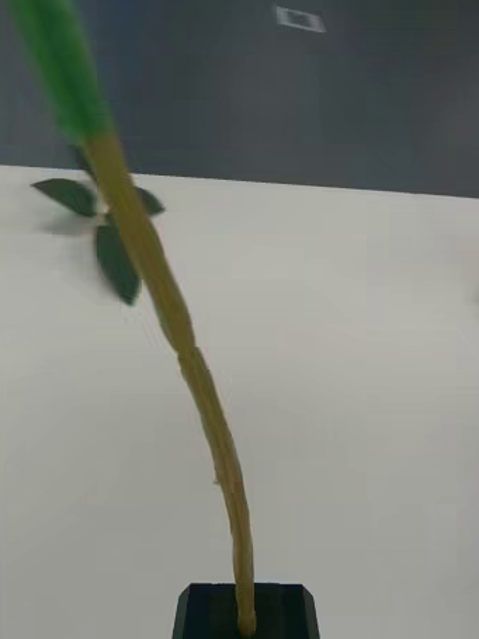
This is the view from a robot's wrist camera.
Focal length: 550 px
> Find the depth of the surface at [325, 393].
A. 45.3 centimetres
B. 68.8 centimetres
A
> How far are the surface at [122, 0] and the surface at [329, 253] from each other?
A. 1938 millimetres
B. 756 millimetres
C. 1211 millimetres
A
